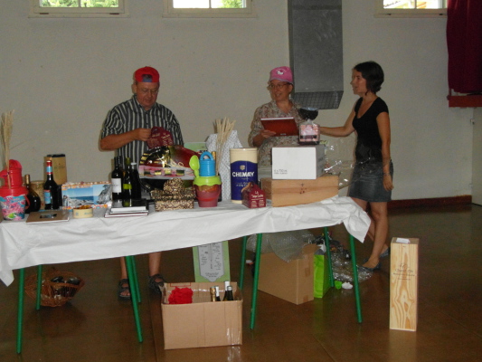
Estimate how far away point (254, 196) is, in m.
3.462
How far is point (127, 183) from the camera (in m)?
3.638
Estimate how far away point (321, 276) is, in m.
4.119
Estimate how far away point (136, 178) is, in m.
3.709
